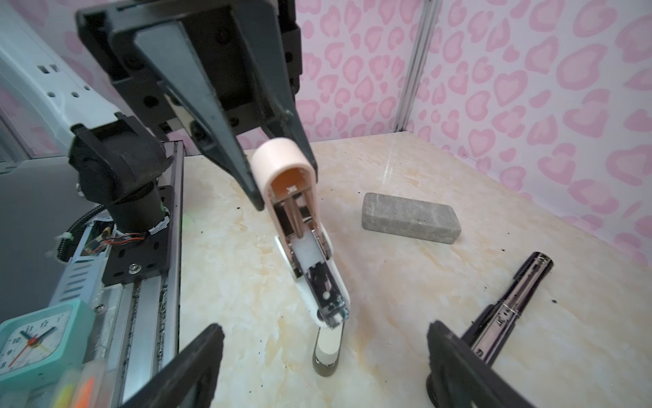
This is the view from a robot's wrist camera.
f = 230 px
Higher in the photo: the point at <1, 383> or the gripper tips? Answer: In the photo, the gripper tips appear higher than the point at <1, 383>.
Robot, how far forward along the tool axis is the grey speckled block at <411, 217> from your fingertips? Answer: The grey speckled block at <411, 217>: 27.2cm.
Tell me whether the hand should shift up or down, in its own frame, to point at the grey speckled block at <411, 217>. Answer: You'd move down.
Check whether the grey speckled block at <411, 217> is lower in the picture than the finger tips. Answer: No.
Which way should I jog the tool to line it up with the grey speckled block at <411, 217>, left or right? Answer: Right for the grey speckled block at <411, 217>.
